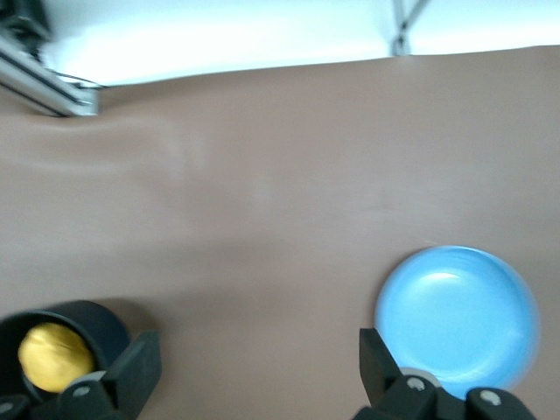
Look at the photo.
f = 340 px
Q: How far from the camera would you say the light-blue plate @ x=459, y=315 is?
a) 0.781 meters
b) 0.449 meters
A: b) 0.449 meters
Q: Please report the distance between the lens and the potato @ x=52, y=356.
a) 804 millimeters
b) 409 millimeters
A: b) 409 millimeters
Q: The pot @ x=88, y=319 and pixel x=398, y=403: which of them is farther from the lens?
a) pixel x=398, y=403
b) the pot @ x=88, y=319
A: b) the pot @ x=88, y=319
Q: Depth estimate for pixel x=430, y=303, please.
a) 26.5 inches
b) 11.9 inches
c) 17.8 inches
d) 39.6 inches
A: c) 17.8 inches
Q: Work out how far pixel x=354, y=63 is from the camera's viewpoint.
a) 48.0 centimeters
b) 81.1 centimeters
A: a) 48.0 centimeters
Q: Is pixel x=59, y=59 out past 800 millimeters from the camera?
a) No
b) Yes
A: a) No
